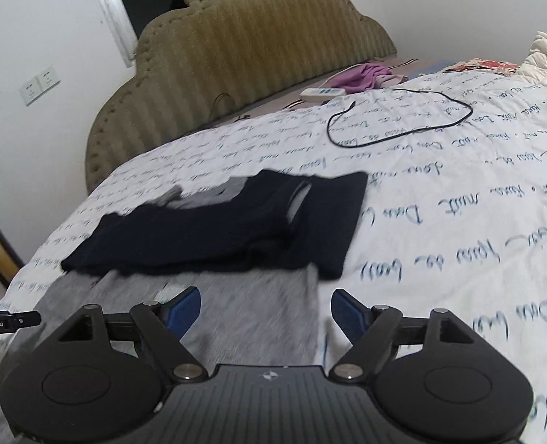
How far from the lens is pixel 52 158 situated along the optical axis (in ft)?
2.613

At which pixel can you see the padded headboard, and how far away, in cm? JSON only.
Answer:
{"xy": [236, 74], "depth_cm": 109.5}

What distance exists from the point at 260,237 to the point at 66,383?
0.195 m

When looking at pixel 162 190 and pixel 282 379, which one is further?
pixel 162 190

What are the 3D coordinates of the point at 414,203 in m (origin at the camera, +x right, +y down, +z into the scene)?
(0.136, -0.018, 0.238)

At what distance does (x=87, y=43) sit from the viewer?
0.730 meters

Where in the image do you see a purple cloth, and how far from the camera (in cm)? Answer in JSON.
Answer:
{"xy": [360, 76], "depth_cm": 84.1}

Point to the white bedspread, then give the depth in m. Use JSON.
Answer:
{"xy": [456, 210], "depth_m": 0.210}

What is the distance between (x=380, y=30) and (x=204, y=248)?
2083 mm

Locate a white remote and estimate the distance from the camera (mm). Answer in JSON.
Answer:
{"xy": [322, 93], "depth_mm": 859}

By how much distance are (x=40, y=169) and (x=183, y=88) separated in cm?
69.0

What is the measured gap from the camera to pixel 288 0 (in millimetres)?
1085

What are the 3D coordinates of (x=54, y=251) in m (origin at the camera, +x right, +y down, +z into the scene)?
(-0.463, 0.061, 0.438)

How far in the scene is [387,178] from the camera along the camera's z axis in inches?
11.22

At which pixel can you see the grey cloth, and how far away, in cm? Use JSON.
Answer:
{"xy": [250, 312], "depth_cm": 19.8}

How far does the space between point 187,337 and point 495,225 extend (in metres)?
0.273

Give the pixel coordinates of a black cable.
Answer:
(406,133)

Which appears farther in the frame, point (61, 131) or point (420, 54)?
point (420, 54)

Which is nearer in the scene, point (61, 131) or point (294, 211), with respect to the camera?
point (294, 211)

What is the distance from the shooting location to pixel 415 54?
1562 mm

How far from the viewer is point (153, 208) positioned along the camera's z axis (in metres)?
0.374

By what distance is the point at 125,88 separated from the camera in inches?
34.04

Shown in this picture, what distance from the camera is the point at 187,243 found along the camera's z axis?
0.280 meters
